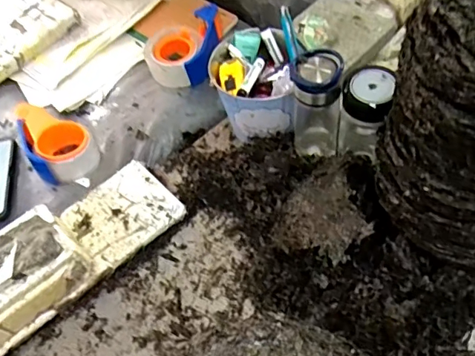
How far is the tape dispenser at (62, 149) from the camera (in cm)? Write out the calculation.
Opposite edges: (19, 144), (97, 145)
True span ~ 12.8 cm
Span in the image = sqrt((97 - 19)**2 + (145 - 144)**2) = 78 px
Focal length ~ 470 px
Depth = focal length * true span / span in the image = 470 * 12.8 / 78 = 77.1 cm
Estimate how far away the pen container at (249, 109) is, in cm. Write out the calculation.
Opposite edges: (246, 28), (246, 141)
True span ~ 18.0 cm
Span in the image = 141 - 28 = 113 px
Depth = focal length * true span / span in the image = 470 * 18.0 / 113 = 74.9 cm
